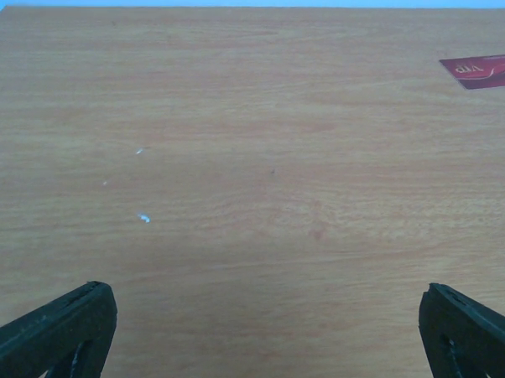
<question>How far left or right should I steer the arm to line up with the card?</question>
<answer>Right 9 in.</answer>
<question>I want to point straight at the card. In my camera view, up or down?</question>
<answer>Up.</answer>
